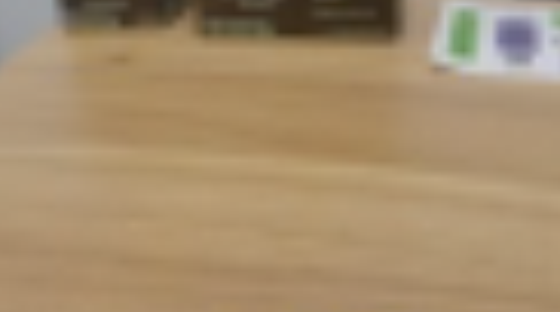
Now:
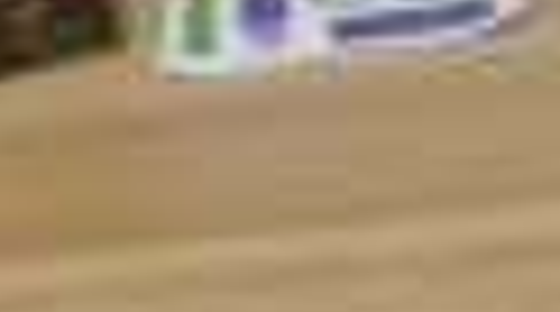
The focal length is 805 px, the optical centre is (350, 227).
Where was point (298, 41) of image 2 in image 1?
[541, 65]
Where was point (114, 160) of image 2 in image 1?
[381, 110]
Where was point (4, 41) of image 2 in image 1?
[303, 8]
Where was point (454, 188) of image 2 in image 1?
out of view
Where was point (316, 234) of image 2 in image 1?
[532, 188]
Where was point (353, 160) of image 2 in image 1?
out of view
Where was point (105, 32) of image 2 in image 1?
[386, 23]
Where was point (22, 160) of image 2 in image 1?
[304, 95]
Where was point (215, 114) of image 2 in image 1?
[466, 98]
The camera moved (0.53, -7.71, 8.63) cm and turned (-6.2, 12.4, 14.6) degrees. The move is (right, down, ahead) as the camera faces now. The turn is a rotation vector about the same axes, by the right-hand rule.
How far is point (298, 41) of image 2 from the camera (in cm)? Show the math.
Match in image 1: (541, 65)
Lens distortion: too large to triangulate
Estimated depth ≈ 43.3 cm
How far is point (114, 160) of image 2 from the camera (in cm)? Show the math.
Match in image 1: (381, 110)
Lens distortion: too large to triangulate
Estimated depth ≈ 37.1 cm
